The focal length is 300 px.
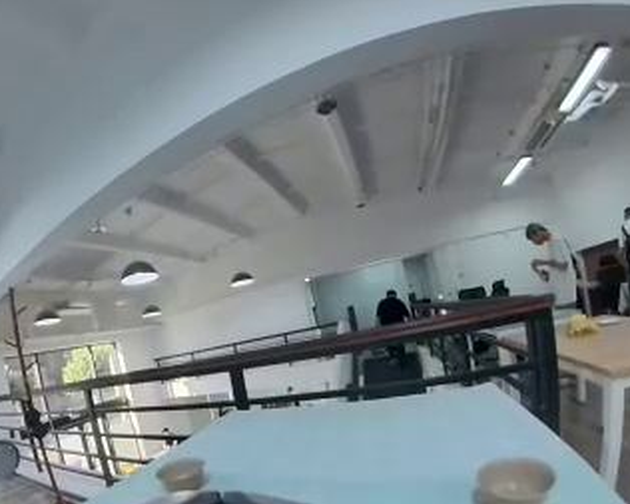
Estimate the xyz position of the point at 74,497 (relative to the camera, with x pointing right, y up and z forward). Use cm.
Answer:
(-176.3, -181.1, 127.3)

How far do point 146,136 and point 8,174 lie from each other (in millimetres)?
2178

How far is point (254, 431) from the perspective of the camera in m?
0.827

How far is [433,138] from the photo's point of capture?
4.955 metres

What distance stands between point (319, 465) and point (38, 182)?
9.429ft

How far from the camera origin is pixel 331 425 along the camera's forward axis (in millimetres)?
804

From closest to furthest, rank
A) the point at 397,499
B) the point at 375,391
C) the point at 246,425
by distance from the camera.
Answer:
the point at 397,499
the point at 246,425
the point at 375,391

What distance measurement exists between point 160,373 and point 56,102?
2.501m

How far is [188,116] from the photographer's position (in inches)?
58.39

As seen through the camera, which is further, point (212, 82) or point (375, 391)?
point (212, 82)

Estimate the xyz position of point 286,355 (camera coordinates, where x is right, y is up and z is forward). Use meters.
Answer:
(-0.109, -0.429, 1.217)

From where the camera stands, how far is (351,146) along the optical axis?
5.089 m

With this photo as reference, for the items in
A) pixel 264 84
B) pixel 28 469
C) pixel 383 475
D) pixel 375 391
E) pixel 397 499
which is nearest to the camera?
pixel 397 499

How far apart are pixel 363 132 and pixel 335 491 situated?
4.931m

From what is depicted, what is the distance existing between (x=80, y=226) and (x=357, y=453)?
2.273m

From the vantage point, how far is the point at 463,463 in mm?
482

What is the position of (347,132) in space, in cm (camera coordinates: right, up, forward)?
(52.1, 176.4, 469.7)

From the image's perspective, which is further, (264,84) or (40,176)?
(40,176)

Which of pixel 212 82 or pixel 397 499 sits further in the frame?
pixel 212 82

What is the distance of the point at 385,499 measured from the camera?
15.93 inches

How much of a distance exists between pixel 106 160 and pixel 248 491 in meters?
1.976

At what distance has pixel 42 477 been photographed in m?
1.495

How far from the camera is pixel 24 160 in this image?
2061 millimetres
